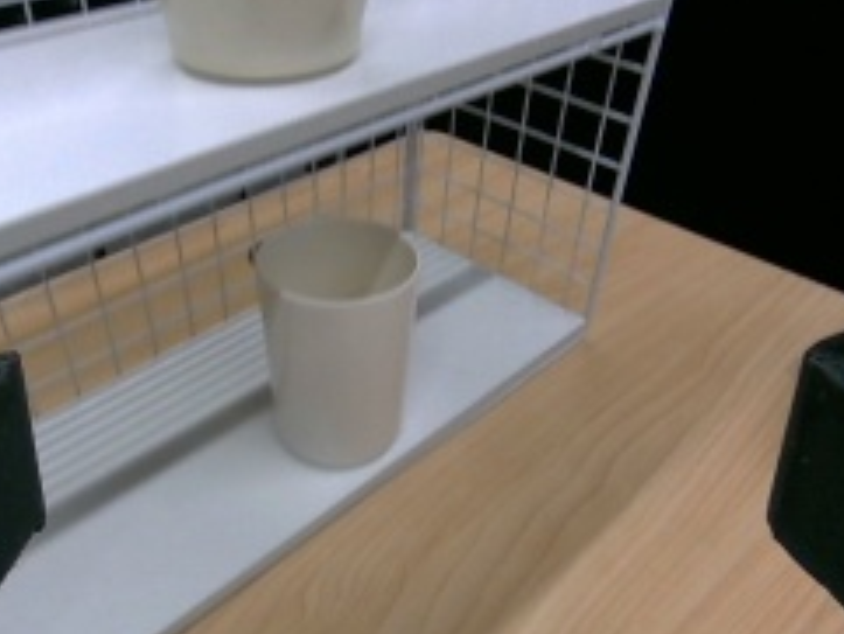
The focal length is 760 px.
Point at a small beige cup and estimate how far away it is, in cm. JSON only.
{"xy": [337, 355], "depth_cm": 32.2}
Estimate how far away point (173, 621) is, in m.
0.313
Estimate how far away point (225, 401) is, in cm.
41.2
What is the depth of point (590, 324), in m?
0.474
